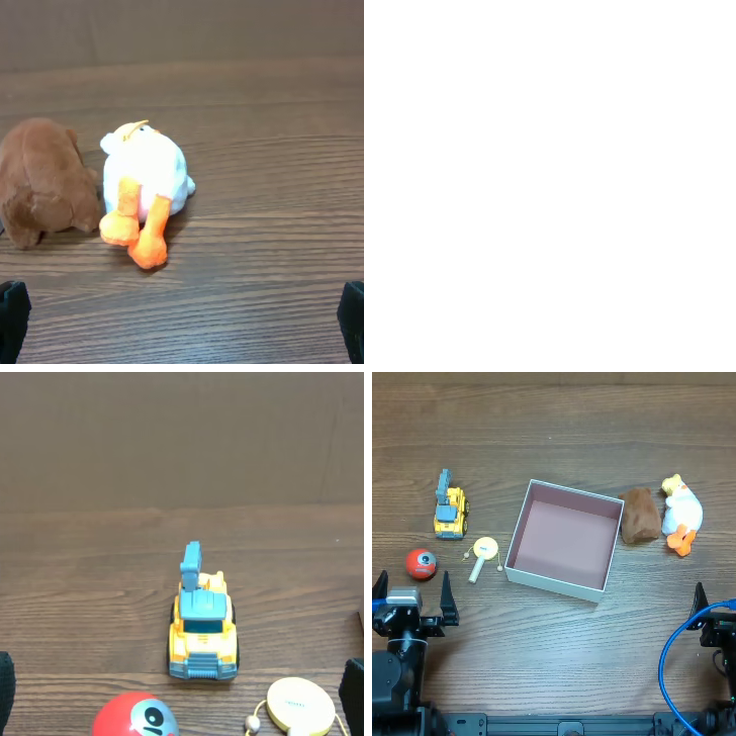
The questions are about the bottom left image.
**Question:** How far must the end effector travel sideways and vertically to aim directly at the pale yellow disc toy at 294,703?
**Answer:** right by 3.5 inches, down by 5.9 inches

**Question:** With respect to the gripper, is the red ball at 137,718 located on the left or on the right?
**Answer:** left

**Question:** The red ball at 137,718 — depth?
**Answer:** 8.0 inches

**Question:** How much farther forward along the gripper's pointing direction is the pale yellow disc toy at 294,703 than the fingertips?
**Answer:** 4.4 inches

